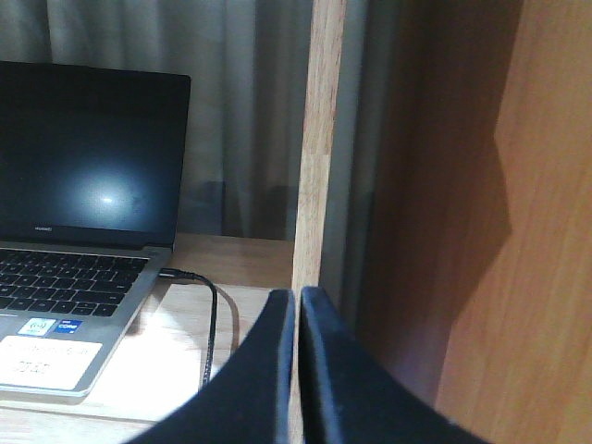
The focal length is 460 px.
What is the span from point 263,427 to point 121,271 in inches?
18.37

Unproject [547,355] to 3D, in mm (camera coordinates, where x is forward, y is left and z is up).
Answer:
(301, -162, -97)

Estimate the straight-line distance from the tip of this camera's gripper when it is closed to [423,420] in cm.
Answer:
5.9

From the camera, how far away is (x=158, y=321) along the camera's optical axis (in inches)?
17.12

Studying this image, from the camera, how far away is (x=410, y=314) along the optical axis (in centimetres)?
58.7

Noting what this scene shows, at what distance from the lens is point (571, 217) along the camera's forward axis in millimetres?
288

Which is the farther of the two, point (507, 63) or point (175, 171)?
point (175, 171)

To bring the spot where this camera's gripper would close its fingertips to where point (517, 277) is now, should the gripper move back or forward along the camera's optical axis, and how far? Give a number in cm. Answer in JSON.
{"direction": "forward", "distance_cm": 20.2}

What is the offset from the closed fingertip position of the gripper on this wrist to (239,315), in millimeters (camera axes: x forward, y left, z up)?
(335, 58, -79)

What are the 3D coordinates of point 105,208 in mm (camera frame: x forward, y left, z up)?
(550, 229, -3)

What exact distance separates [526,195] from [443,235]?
153mm

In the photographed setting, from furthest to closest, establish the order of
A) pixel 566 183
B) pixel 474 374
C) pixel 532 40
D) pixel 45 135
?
1. pixel 45 135
2. pixel 474 374
3. pixel 532 40
4. pixel 566 183

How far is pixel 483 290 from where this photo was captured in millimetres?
365

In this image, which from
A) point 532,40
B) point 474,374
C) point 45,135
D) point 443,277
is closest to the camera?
point 532,40

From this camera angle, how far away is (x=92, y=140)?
0.555 m

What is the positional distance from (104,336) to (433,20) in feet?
1.556

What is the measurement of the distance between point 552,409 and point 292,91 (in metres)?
0.492

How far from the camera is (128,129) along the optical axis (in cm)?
55.9

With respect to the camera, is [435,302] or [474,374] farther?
[435,302]

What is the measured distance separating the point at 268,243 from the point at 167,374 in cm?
27.6

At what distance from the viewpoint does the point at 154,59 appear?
0.611m

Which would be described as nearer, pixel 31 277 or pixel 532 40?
pixel 532 40

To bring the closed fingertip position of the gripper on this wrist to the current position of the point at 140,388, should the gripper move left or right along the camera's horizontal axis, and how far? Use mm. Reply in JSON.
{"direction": "left", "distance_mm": 121}

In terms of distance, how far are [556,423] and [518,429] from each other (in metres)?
0.043

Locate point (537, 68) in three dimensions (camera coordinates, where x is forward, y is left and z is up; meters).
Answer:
(0.319, -0.166, 0.095)

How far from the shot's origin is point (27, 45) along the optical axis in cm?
61.2

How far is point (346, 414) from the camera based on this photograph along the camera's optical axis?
65mm
